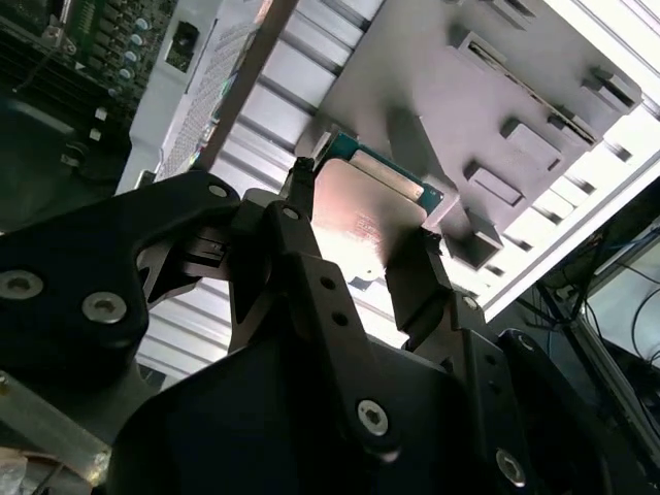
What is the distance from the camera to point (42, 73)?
32.4 cm

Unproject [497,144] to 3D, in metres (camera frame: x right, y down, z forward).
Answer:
(0.149, -0.089, 0.359)

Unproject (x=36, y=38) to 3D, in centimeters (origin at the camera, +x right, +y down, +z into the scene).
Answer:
(-22.3, -15.9, 31.0)

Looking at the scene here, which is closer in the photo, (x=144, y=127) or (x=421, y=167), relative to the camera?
(x=144, y=127)

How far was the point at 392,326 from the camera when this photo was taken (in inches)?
19.56

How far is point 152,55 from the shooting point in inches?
12.38

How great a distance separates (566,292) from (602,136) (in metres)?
1.313

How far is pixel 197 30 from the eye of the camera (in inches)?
6.72

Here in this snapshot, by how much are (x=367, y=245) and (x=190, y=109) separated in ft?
0.438

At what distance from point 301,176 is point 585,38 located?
30.5 centimetres

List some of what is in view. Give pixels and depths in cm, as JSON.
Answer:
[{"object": "cpu", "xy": [366, 211], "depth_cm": 14.1}]

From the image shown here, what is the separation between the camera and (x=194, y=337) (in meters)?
0.521

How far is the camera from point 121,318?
6.5 centimetres

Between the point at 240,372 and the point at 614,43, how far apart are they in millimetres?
385

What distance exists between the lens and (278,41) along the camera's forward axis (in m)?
0.326

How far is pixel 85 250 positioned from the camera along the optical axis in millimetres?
72

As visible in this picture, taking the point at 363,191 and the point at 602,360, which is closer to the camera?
the point at 363,191

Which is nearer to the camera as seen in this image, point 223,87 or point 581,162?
point 223,87
